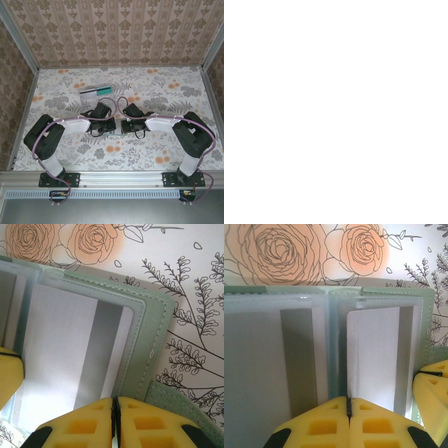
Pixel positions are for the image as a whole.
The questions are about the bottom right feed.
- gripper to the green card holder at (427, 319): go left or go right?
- Right
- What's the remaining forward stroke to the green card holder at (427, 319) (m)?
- Approx. 0.051 meters
